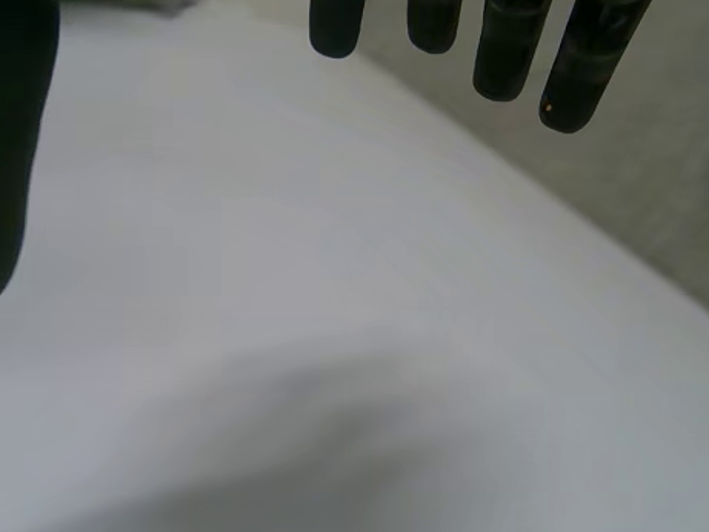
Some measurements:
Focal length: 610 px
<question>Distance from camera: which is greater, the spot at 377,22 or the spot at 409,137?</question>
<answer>the spot at 377,22</answer>
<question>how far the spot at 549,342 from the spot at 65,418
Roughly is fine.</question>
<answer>302 millimetres</answer>
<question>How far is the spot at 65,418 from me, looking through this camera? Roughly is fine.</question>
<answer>204 millimetres</answer>
